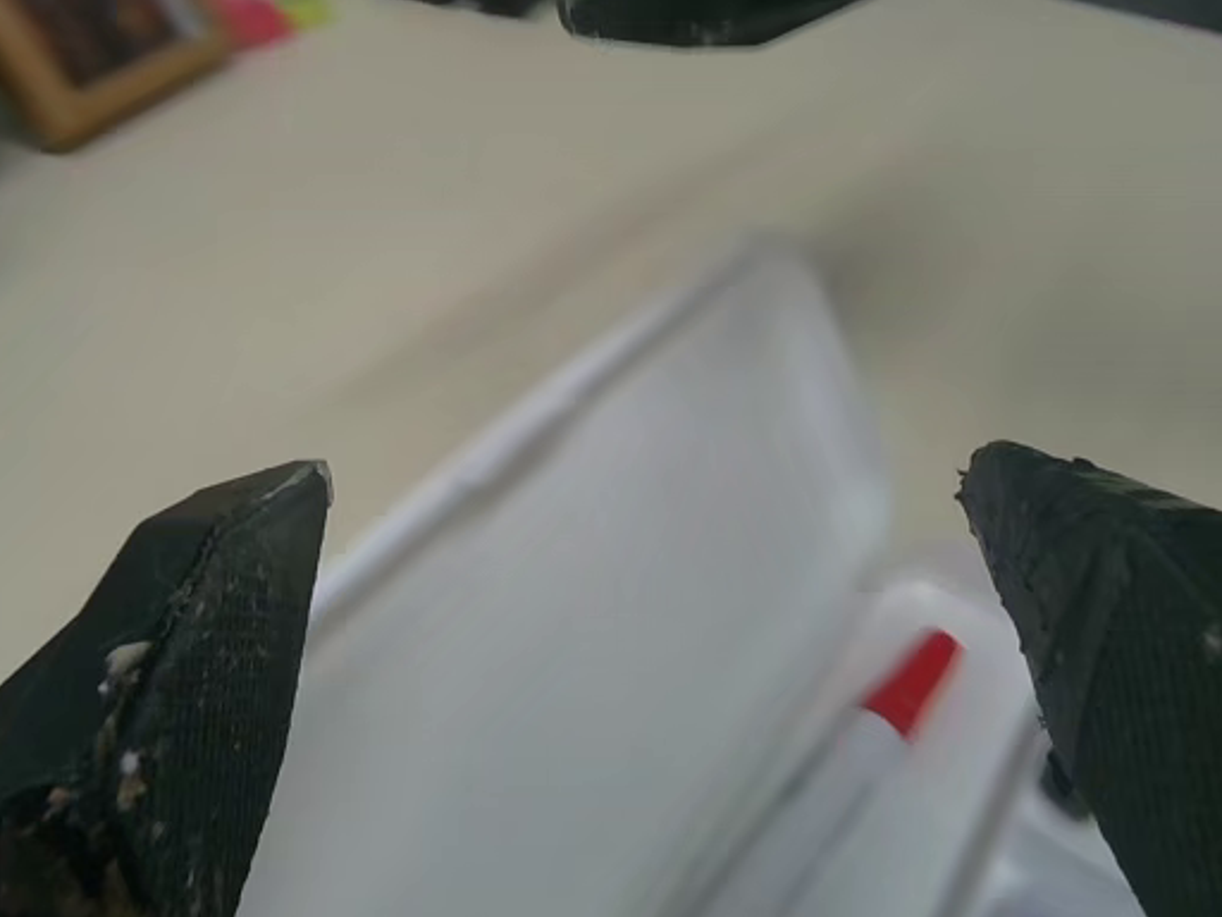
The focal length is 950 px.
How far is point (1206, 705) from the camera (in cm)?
6.5
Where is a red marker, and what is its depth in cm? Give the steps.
Pixel: (810, 813)
Endpoints: (781, 793), (839, 842)
Size in pixels = √((839 − 781)² + (842 − 793)²) = 76 px
Physical size ≈ 1.5 cm
Distance from the camera = focal length × physical size / size in pixels = 950 × 1.5 / 76 = 18.8 cm
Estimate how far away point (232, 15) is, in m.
0.541
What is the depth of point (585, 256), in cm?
37.1
